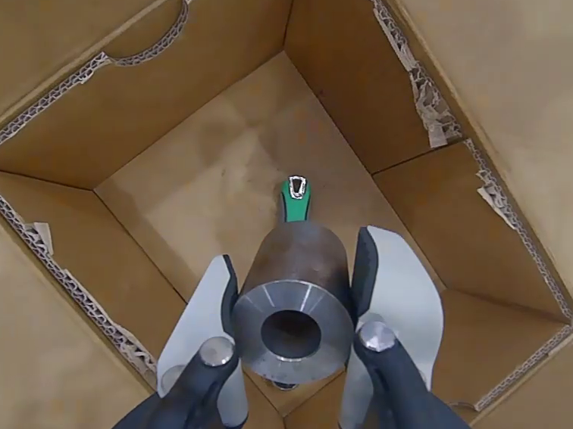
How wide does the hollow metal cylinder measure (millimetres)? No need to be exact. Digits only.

34

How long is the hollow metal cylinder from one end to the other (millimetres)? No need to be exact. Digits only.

52

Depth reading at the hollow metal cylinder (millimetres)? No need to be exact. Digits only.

112

